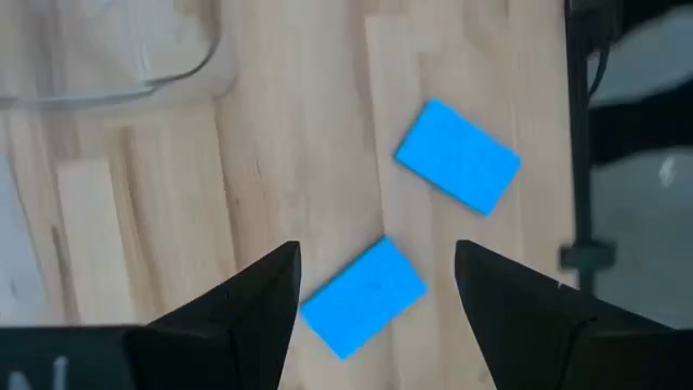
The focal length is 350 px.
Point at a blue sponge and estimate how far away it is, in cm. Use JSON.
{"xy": [376, 287], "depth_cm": 31.6}
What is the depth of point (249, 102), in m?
0.304
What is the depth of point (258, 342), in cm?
7.0
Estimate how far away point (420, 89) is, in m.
0.321
